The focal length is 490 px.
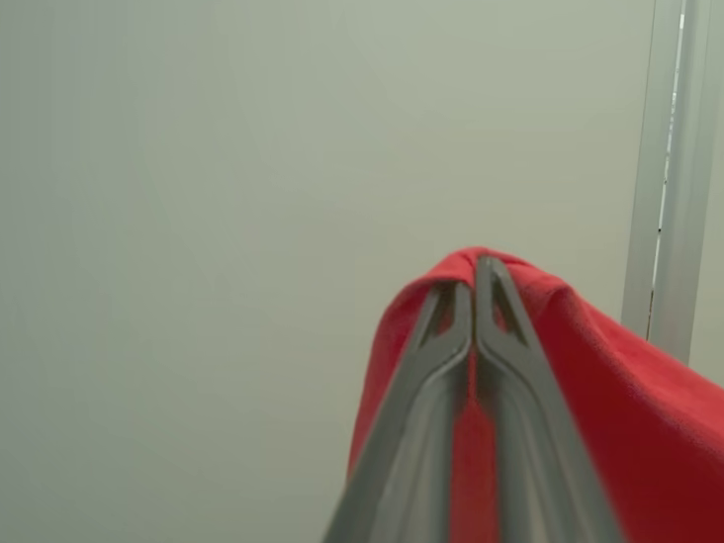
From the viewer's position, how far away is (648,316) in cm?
42.3

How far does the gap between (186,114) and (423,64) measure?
195mm

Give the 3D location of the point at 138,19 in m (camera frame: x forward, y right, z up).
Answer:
(0.392, -0.171, 0.196)

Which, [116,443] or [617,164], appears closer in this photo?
[617,164]

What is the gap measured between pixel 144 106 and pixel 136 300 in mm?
155

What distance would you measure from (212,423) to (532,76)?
0.405 m

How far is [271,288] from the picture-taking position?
0.418 metres

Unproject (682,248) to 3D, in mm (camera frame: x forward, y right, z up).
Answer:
(414, 305, 21)

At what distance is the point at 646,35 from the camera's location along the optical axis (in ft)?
1.272

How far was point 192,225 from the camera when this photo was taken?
41.1 centimetres

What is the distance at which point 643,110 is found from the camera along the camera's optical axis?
395 millimetres

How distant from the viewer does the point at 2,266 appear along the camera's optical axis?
42.3 centimetres

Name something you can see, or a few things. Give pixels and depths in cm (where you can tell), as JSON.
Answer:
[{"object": "red garment", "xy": [706, 483]}, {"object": "pale wall", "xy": [113, 204], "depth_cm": 41.5}]

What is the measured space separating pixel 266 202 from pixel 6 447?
0.970 ft

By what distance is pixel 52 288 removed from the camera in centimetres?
42.3

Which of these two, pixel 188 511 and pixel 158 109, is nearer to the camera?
pixel 158 109

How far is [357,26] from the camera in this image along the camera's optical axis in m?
0.387
